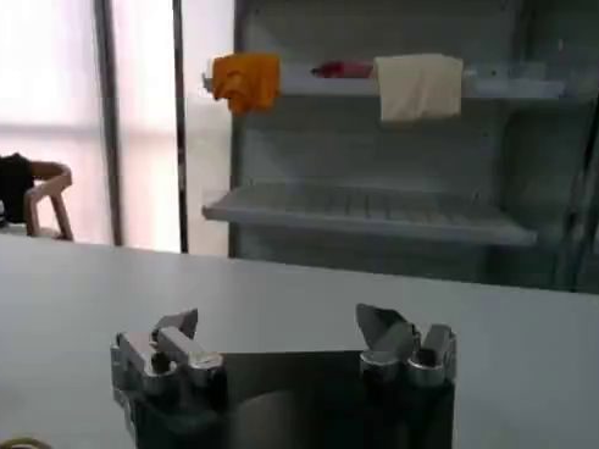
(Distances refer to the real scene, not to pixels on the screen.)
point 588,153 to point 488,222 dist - 0.30 meters.
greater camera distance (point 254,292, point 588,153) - Point 588,153.
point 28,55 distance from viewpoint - 1.84 meters.
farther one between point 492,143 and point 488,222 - Point 492,143.
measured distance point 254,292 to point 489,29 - 1.25 meters.
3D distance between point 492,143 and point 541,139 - 0.15 meters.
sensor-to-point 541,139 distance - 1.26 meters.
